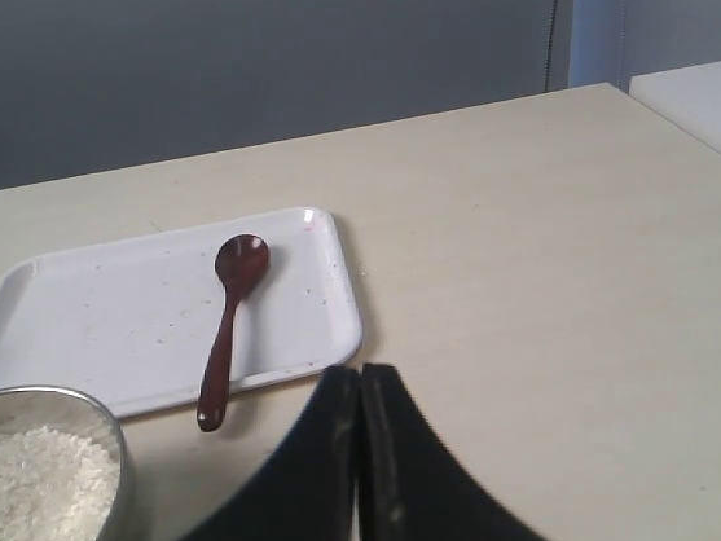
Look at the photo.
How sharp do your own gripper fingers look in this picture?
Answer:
They look dark and blurry, out of focus compared with the things further away.
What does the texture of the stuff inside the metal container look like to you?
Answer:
It looks white and grainy, made up of many small pieces.
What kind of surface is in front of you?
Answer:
It is a plain, light beige tabletop.
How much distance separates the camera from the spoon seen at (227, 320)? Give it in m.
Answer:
0.418
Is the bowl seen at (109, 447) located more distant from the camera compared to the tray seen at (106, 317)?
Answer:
No.
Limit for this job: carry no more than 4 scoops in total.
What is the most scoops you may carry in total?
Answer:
I may carry at most 4 scoops in total.
